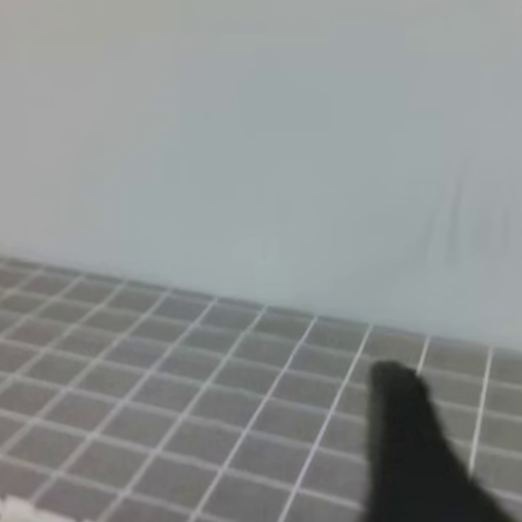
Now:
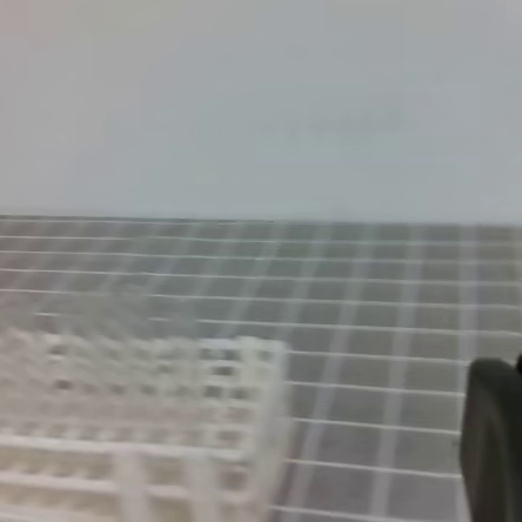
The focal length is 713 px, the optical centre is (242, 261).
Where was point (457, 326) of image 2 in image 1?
out of view
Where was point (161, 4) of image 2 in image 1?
[293, 49]
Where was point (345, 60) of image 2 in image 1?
out of view
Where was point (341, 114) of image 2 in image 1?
[514, 218]
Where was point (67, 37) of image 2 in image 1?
[165, 77]
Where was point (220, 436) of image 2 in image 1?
out of view
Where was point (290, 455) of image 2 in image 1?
out of view
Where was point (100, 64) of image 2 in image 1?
[201, 114]
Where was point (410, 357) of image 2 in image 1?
out of view
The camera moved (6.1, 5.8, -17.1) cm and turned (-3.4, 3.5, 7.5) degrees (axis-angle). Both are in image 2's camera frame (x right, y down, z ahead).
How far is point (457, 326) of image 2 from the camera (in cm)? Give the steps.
Same point in image 1: out of view, so can't triangulate
Estimated depth: about 56.2 cm
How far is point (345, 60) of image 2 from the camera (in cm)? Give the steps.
Same point in image 1: out of view, so can't triangulate
Estimated depth: about 67.7 cm
